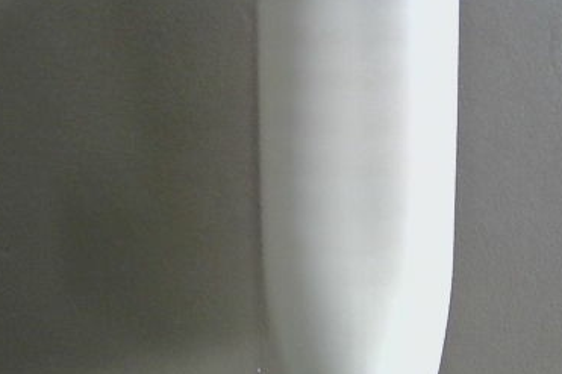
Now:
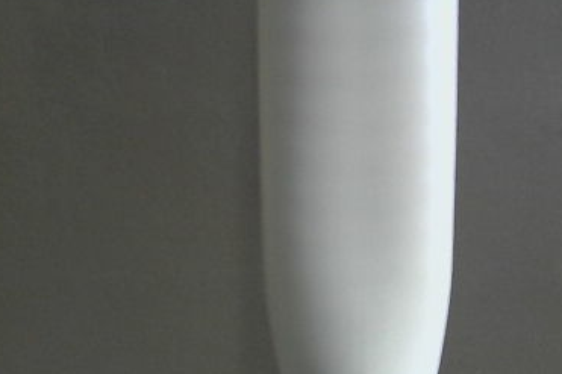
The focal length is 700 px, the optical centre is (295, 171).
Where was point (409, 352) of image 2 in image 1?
moved
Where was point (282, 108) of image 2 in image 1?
moved
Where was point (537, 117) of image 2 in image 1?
out of view
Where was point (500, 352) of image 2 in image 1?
out of view
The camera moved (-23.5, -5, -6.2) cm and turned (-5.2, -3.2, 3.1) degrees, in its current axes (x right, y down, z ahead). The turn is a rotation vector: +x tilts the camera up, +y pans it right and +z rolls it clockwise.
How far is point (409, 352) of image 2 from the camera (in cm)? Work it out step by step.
Same point in image 1: it moved, so can't triangulate
Depth ~ 10.6 cm
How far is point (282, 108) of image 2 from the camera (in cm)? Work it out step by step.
Same point in image 1: it moved, so can't triangulate
Depth ~ 10.8 cm
